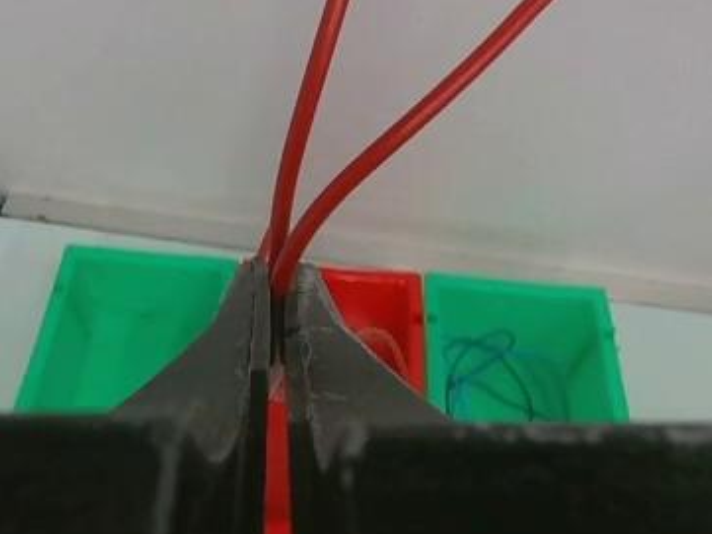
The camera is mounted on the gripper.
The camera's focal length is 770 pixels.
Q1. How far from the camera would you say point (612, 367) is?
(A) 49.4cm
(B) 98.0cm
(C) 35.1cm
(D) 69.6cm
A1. (A) 49.4cm

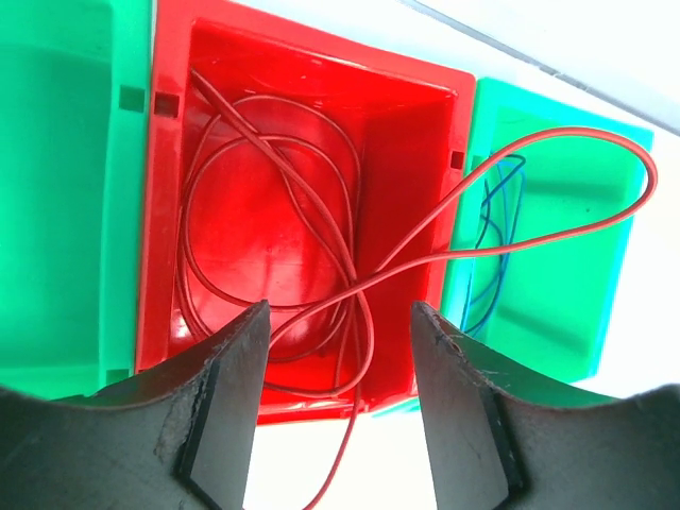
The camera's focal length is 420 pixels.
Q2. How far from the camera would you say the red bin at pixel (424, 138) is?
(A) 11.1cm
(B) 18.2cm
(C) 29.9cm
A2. (B) 18.2cm

